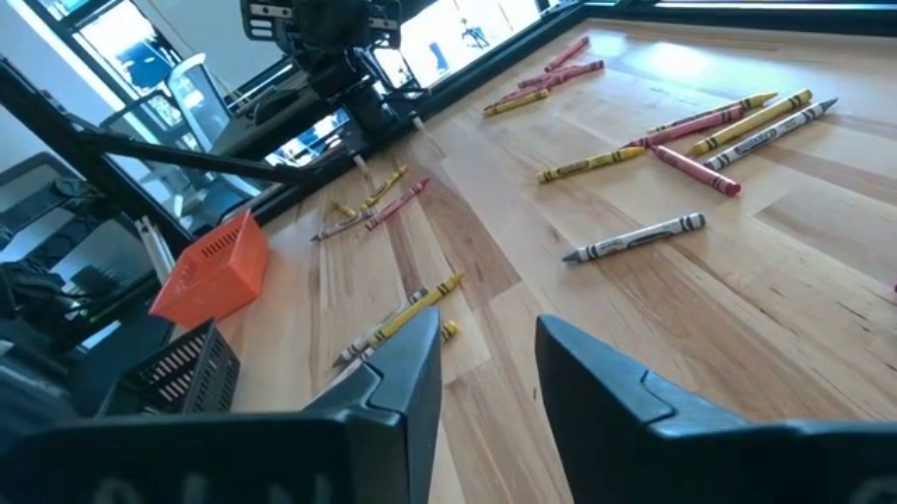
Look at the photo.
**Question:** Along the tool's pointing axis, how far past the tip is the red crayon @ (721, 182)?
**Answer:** 20 cm

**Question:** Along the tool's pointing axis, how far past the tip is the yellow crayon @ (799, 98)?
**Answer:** 24 cm

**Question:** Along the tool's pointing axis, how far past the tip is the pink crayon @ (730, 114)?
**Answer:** 26 cm

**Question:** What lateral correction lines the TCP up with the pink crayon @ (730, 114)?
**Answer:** 20 cm to the right

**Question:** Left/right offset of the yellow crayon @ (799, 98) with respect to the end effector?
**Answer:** 23 cm to the right

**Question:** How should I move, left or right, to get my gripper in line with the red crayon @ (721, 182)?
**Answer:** Right

